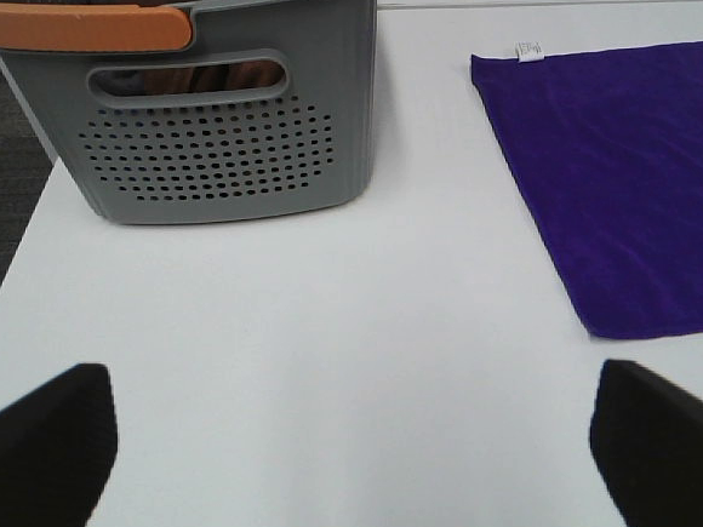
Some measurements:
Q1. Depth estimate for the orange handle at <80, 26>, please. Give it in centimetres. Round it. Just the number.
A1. 32

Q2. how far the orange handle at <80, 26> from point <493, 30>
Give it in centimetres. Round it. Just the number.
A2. 46

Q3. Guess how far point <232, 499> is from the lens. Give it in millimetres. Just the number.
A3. 349

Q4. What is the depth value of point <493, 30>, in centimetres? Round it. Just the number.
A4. 65

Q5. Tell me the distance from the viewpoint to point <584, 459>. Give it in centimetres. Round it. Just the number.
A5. 36

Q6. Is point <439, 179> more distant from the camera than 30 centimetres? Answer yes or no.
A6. yes

